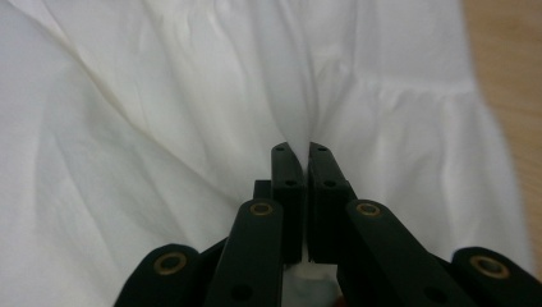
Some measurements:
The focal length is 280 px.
### Looking at this photo, what's the depth of the point at x=180, y=225? Answer in inches. Leave out the unit.
4.7

### quick check: the point at x=295, y=238 or the point at x=97, y=39 closer to cam?
point at x=295, y=238

### what's the real distance the point at x=348, y=219 to the point at x=97, y=39
Answer in inches. Leave out the unit.
7.8

### Estimate how far from the lens the point at x=243, y=224 is. Answer in inches. Leave out the unit.
2.5

